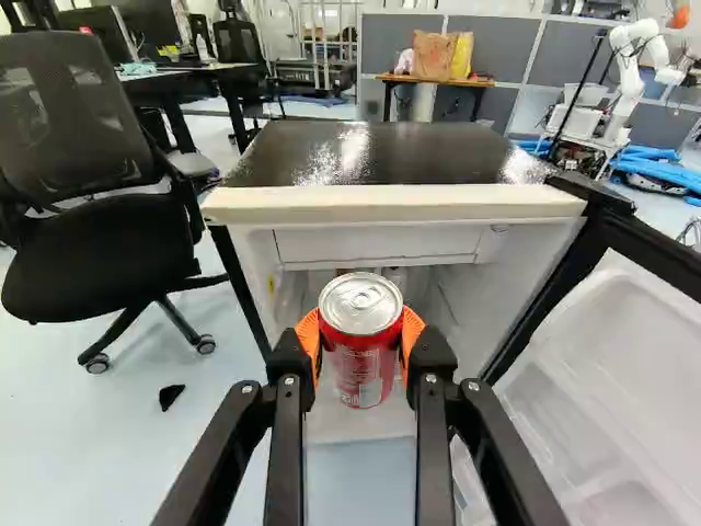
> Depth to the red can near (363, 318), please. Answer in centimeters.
Approx. 16.4 centimeters
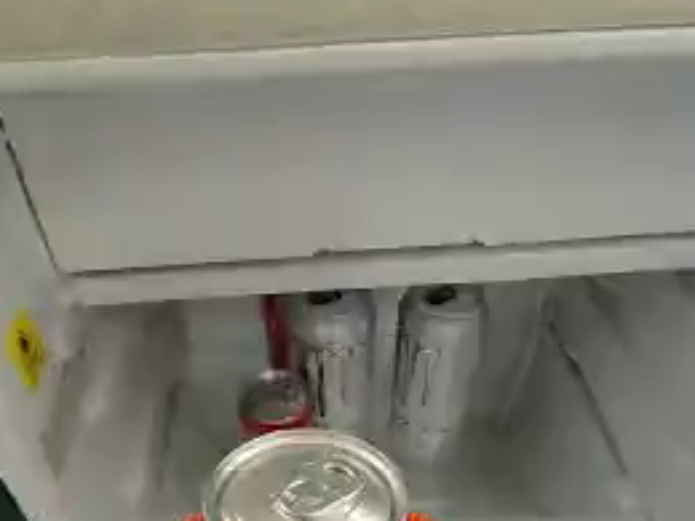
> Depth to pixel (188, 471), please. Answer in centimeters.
Approx. 55.1 centimeters
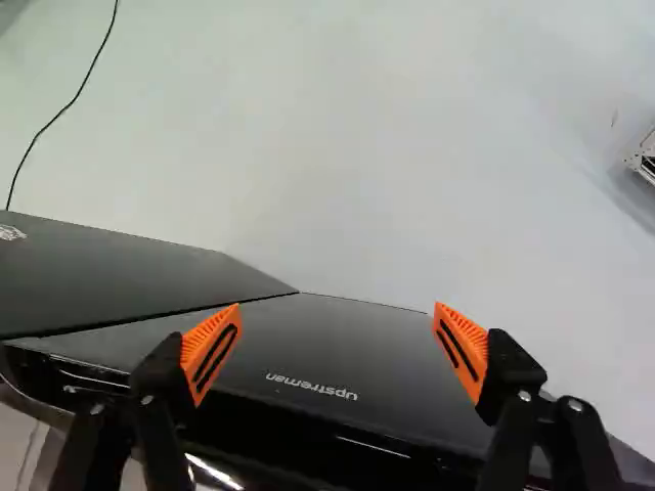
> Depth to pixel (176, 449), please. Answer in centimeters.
Approx. 8.6 centimeters
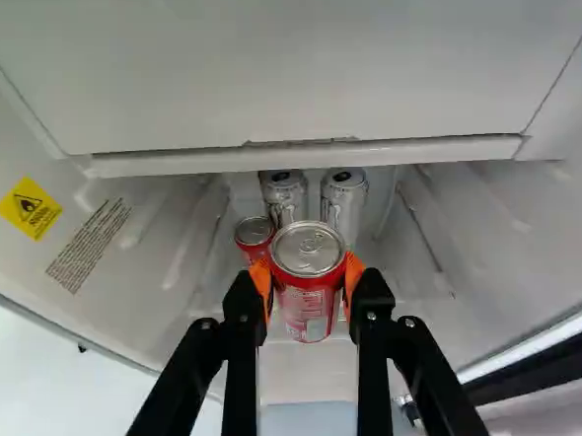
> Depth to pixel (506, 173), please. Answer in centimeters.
Approx. 22.8 centimeters
